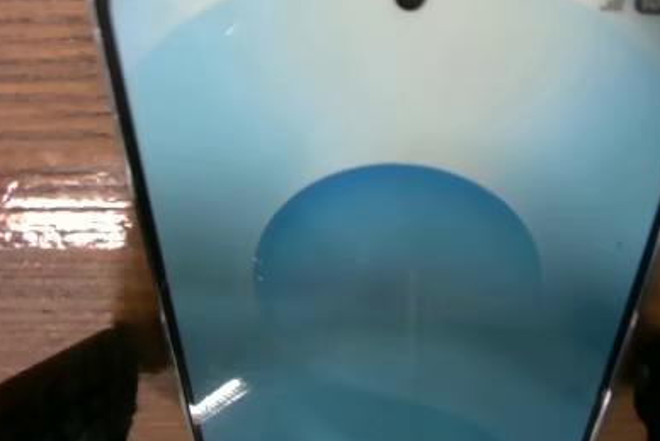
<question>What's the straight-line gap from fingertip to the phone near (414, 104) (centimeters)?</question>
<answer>4.9 centimeters</answer>
